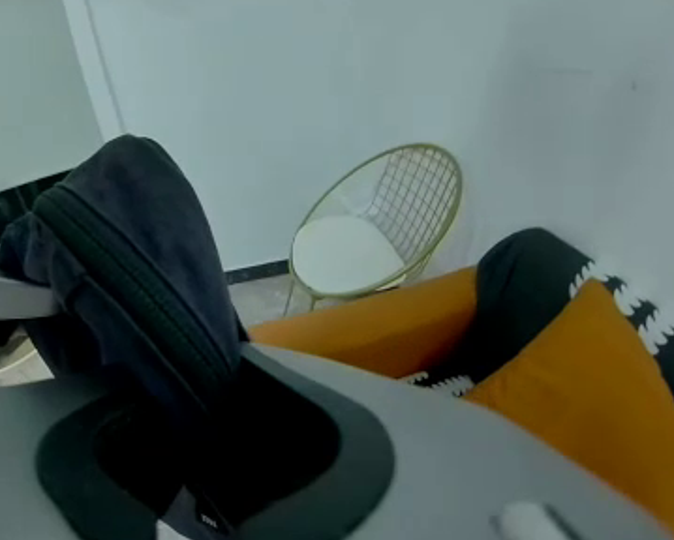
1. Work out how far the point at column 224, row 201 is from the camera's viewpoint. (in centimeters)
Maybe 124.2 cm.
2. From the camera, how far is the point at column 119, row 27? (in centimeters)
Its depth is about 64.6 cm.
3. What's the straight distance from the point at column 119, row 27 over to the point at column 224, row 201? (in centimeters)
approx 95.2 cm
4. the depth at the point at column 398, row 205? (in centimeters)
Its depth is about 97.5 cm.
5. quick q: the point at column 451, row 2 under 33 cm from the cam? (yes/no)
no
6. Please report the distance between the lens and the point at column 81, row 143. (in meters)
Maybe 0.900 m.
